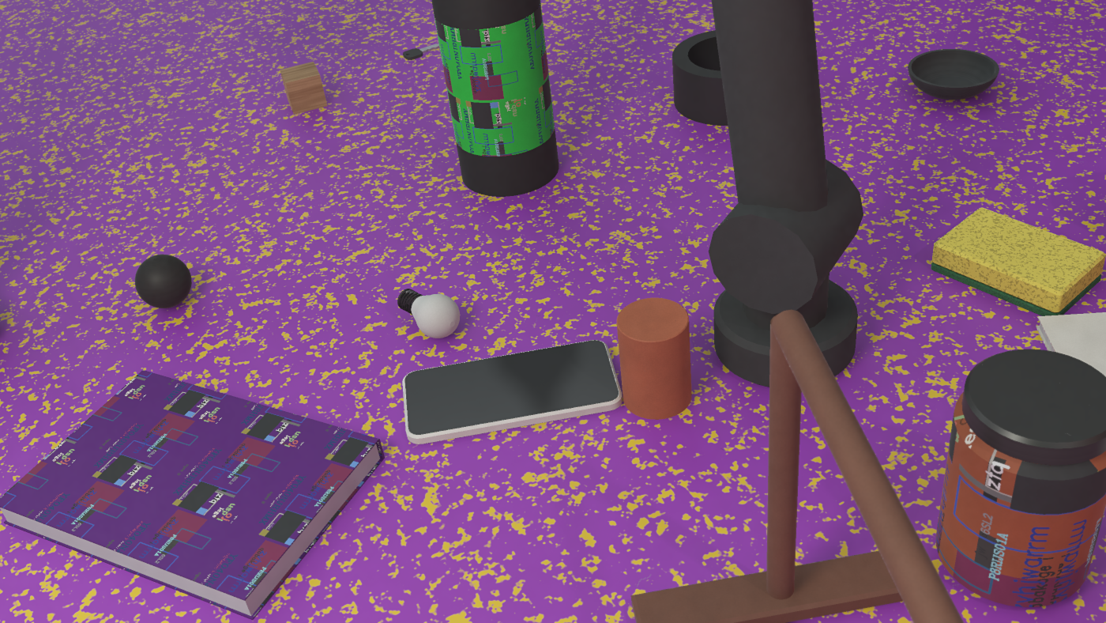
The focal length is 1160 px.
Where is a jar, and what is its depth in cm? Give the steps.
Pixel: (1025, 477)
Edge pixels: (1008, 605), (1045, 350)
Span in the image = √((1045 - 1008)² + (605 - 350)²) = 258 px
Physical span ≈ 13.7 cm
Distance = focal length · physical span / span in the image = 1160 · 13.7 / 258 = 61.6 cm
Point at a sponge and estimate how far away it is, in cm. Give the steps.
Pixel: (1018, 262)
Edge pixels: (943, 236), (1088, 289)
Span in the image = √((1088 - 943)² + (289 - 236)²) = 154 px
Physical span ≈ 10.5 cm
Distance = focal length · physical span / span in the image = 1160 · 10.5 / 154 = 79.1 cm
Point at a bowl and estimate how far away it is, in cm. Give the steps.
Pixel: (953, 73)
Edge pixels: (909, 74), (997, 74)
Span in the image = 997 - 909 = 88 px
Physical span ≈ 7.7 cm
Distance = focal length · physical span / span in the image = 1160 · 7.7 / 88 = 101.5 cm
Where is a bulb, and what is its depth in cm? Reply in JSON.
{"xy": [430, 312], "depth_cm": 83.7}
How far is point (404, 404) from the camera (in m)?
0.793
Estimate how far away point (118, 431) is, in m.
0.783
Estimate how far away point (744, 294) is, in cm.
74.9
